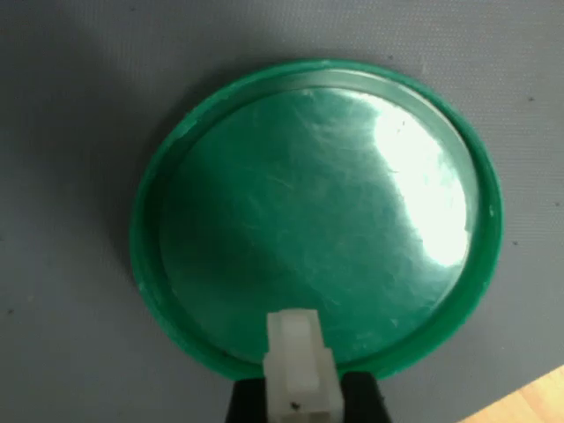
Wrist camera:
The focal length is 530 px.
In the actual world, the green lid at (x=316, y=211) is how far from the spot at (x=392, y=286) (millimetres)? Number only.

30

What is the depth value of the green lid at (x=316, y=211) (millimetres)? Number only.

131

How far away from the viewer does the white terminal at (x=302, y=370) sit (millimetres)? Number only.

94

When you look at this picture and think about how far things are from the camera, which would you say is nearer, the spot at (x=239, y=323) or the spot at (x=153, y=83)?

spot at (x=153, y=83)

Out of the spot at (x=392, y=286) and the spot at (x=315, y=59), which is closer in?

spot at (x=315, y=59)

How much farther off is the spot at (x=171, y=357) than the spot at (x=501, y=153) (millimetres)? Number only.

20

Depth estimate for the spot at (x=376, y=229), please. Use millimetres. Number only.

134

